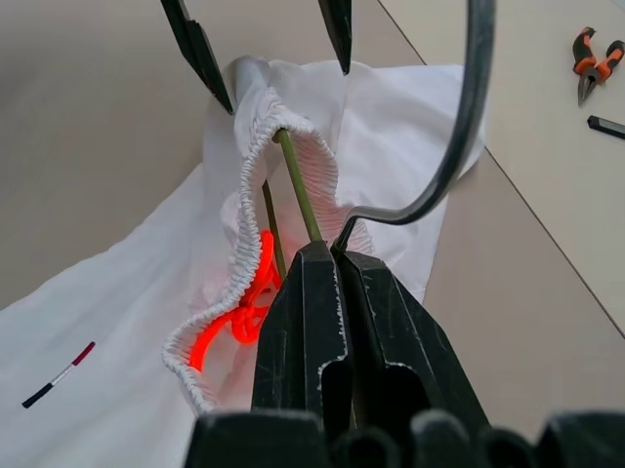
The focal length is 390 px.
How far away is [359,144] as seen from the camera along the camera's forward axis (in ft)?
1.03

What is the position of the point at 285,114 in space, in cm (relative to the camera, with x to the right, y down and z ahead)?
(-0.8, -3.8, 12.4)

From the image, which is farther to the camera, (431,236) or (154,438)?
(431,236)

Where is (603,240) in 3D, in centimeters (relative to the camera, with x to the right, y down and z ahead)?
(23.3, 0.6, 30.8)

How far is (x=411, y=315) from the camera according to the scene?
0.217 feet

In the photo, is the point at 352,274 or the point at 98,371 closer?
the point at 352,274

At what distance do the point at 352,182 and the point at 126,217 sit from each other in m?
0.16

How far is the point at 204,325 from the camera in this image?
0.12 m

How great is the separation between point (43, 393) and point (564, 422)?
0.702 ft

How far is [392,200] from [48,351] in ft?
0.75

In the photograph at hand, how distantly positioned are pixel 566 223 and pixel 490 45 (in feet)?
0.98

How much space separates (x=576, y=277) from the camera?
0.28 meters

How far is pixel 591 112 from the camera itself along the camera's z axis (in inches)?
15.73

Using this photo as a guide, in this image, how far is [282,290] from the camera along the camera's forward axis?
7.3cm

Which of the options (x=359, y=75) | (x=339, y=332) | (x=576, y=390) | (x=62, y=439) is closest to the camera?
(x=339, y=332)

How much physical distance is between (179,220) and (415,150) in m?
0.20

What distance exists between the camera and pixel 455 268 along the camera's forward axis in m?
0.27

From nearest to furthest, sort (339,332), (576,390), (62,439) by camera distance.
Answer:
(339,332)
(62,439)
(576,390)

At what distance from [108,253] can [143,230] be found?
0.02 m

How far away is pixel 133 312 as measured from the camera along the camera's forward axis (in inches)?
8.27

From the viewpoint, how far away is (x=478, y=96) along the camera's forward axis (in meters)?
0.07

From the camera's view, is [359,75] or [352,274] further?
[359,75]

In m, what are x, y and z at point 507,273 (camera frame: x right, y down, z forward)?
(0.139, 0.029, 0.274)
